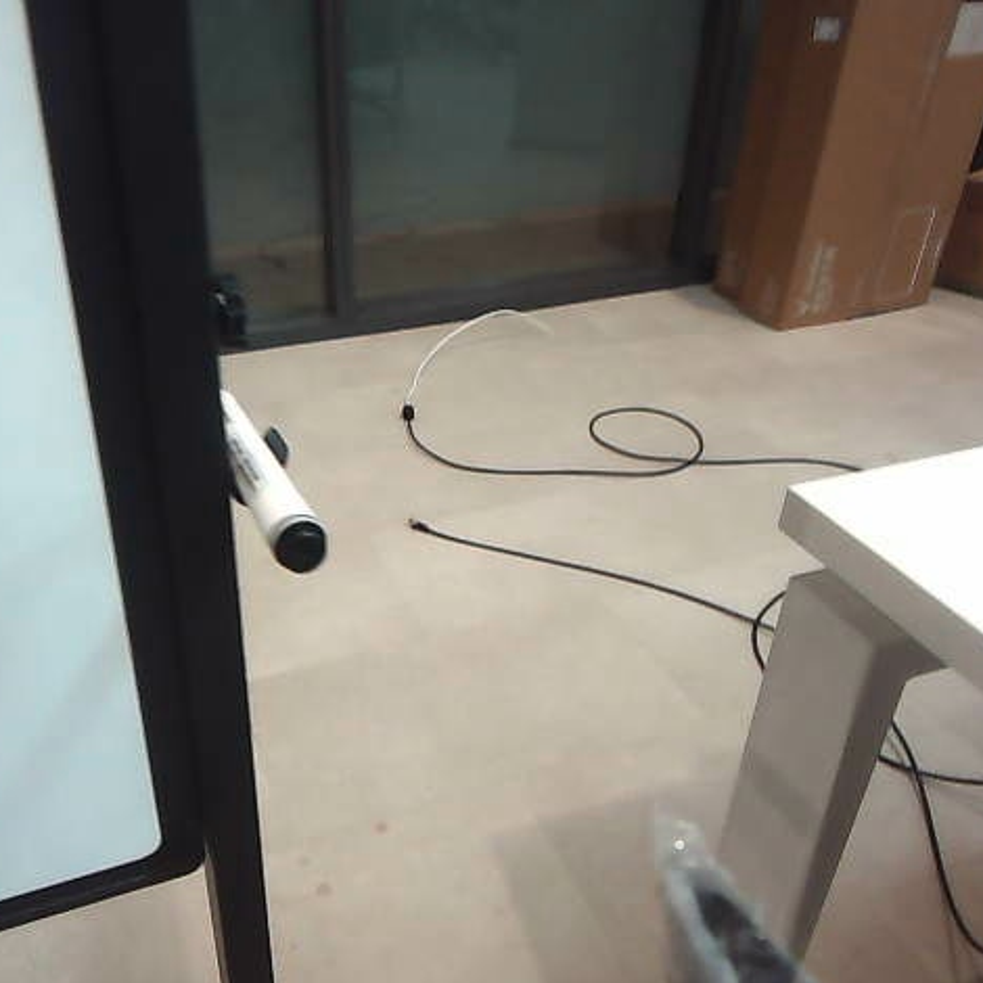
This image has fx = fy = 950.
The pen at pixel (x=268, y=496) sits on which side of the fingers, left or right?
Answer: Left
Approach-axis distance from fingertips to the pen at pixel (x=268, y=496), please.
Answer: 16.7 centimetres
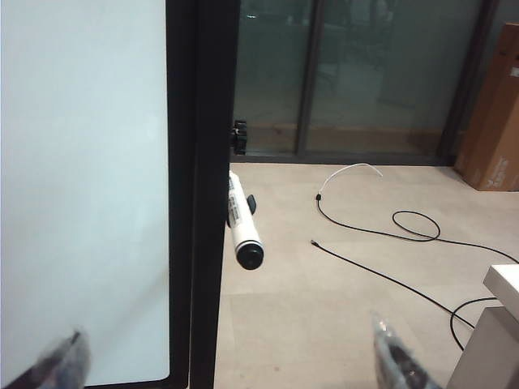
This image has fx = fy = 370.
The whiteboard at pixel (x=81, y=178) sits on which side of the fingers, left or right?
Answer: Left
Approach-axis distance from fingertips to the pen at pixel (x=243, y=228), please.
Answer: 10.9 centimetres
